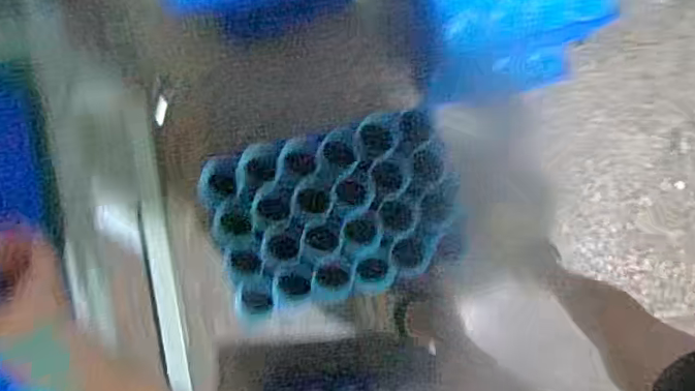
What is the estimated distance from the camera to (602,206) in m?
1.313

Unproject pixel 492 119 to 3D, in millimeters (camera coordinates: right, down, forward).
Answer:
(287, -150, 1169)

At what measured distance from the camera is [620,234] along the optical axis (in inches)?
51.97

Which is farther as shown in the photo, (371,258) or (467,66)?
(467,66)

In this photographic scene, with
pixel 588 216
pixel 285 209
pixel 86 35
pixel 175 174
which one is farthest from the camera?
pixel 588 216

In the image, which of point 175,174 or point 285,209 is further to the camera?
point 175,174

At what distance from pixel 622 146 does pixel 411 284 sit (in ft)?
1.820

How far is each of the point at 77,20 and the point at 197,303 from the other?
0.596m

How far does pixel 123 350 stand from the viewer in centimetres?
125.3

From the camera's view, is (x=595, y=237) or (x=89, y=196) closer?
(x=89, y=196)

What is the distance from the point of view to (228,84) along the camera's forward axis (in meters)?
1.107

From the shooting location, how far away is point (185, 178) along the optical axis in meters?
1.165

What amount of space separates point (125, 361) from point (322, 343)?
43.6cm

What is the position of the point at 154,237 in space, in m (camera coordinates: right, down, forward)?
(-0.375, 0.082, 1.114)

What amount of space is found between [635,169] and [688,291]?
30.6 cm

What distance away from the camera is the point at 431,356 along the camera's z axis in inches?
48.32

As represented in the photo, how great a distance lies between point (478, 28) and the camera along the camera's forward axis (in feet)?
3.661

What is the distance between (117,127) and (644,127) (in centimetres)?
110.7

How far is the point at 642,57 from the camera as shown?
1.252 meters

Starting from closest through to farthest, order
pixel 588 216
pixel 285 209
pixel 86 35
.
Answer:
pixel 285 209
pixel 86 35
pixel 588 216

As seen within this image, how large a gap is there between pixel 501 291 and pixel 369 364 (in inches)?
12.62

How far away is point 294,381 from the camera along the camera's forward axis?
1.225 meters

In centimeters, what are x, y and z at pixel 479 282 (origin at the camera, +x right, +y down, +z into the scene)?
(27.6, 18.3, 121.9)
